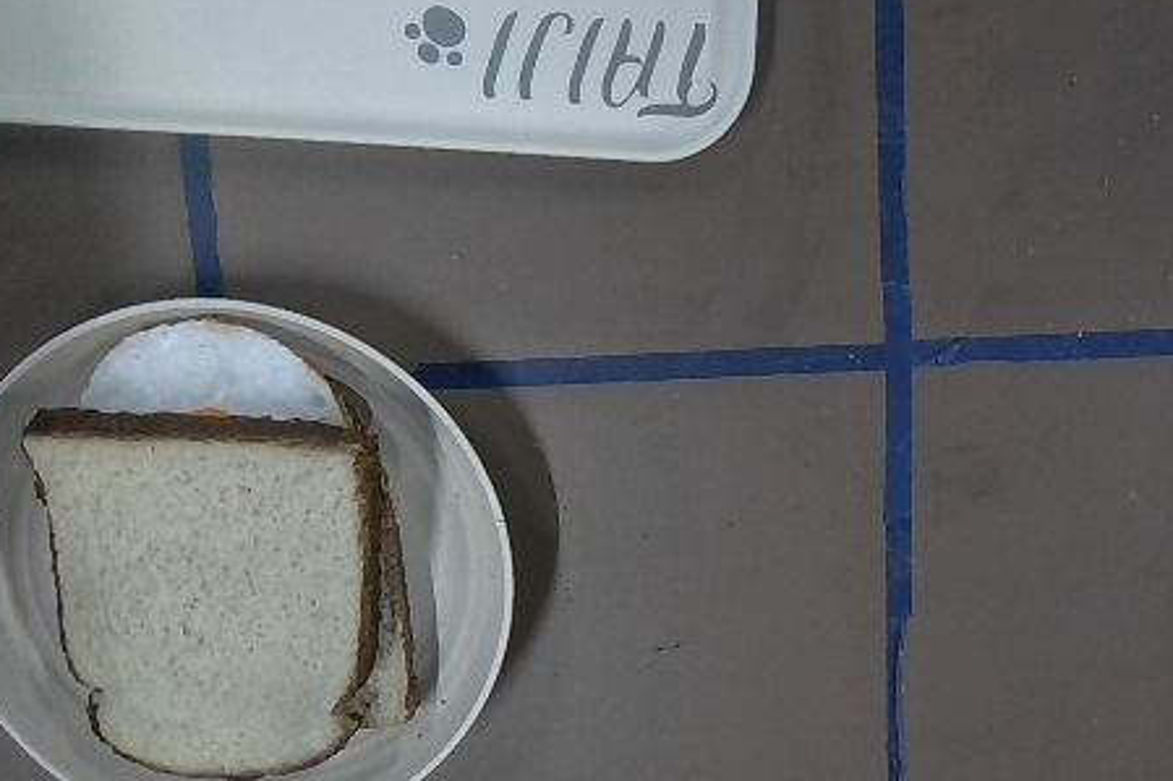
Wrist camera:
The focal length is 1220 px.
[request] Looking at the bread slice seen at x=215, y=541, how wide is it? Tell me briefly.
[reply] 4 in or so.
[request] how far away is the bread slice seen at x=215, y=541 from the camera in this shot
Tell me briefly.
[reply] 16 in.
